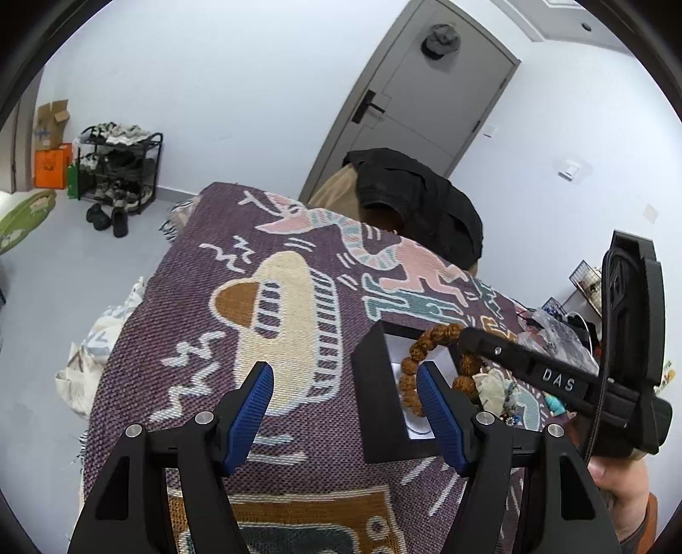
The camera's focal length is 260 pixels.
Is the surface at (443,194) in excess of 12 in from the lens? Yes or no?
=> yes
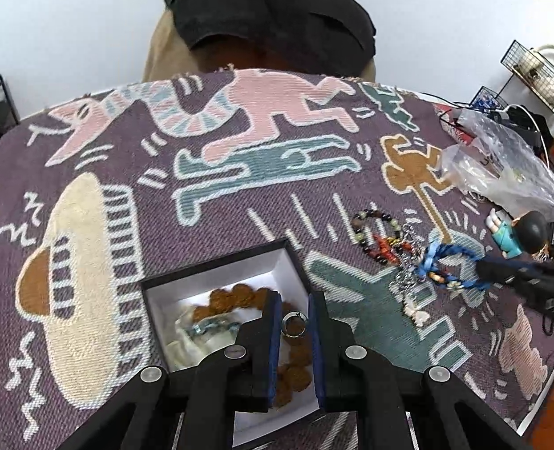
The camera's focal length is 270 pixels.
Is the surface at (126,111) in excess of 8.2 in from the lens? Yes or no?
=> yes
